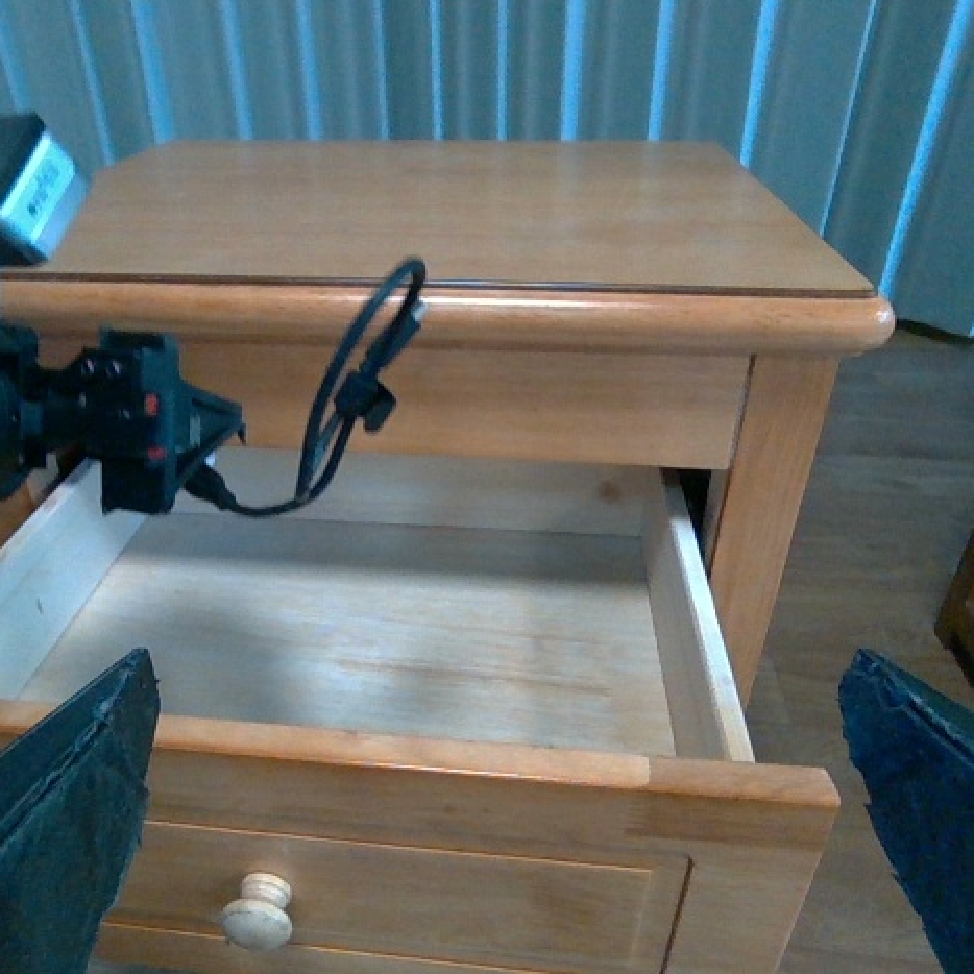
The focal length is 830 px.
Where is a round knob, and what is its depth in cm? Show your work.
Pixel: (255, 922)
Endpoints: (222, 911), (284, 911)
Apparent size = 284 − 222 = 62 px
True size ≈ 2.2 cm
Depth = focal length × true size / apparent size = 830 × 2.2 / 62 = 29.5 cm
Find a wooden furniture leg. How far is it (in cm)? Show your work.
Pixel: (756, 499)
Endpoints: (712, 510), (791, 531)
Apparent size = √((791 − 712)² + (531 − 510)²) = 82 px
True size ≈ 4.2 cm
Depth = focal length × true size / apparent size = 830 × 4.2 / 82 = 42.5 cm
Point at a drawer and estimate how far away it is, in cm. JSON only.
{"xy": [449, 703], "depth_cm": 42.5}
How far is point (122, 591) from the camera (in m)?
0.505
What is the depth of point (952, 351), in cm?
163.3
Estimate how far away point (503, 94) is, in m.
1.478
